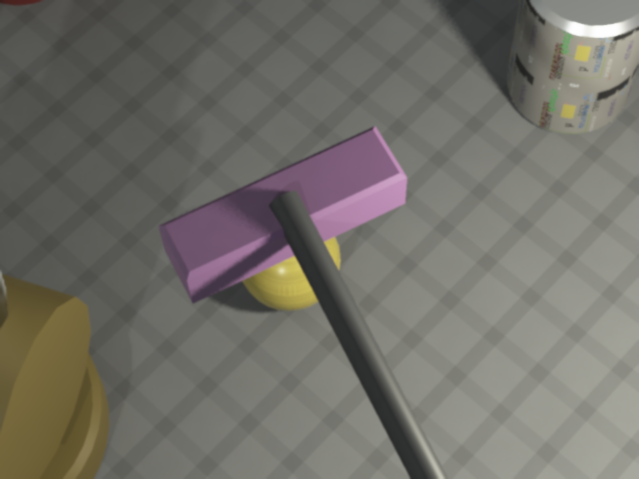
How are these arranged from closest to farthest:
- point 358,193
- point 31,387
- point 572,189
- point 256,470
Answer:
1. point 358,193
2. point 31,387
3. point 256,470
4. point 572,189

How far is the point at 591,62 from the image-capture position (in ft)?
2.64

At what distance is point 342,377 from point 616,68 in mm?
229

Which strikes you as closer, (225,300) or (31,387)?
(31,387)

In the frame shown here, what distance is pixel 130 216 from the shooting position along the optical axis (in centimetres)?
86.0

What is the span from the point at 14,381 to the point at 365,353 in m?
0.21

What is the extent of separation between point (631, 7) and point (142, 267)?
0.31m

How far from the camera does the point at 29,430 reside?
69.5 cm

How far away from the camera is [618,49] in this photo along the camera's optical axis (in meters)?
0.80

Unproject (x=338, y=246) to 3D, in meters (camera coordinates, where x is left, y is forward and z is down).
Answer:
(-0.011, 0.813, 0.004)

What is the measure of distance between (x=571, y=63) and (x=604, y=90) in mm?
37

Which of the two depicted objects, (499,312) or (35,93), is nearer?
(499,312)

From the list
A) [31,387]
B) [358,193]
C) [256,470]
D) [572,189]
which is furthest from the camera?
[572,189]

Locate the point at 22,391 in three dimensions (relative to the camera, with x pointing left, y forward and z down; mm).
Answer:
(135, 669, 69)

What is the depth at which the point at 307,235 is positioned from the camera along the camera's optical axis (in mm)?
530

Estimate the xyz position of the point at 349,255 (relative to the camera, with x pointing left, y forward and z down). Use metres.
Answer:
(-0.018, 0.845, 0.009)

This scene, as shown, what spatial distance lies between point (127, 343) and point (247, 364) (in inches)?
2.71

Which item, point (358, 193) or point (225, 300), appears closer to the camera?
point (358, 193)

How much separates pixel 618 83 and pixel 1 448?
400 mm

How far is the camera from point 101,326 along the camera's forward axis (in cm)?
82.9

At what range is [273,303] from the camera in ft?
2.63

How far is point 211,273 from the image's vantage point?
53.2cm

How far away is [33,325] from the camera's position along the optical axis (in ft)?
2.20
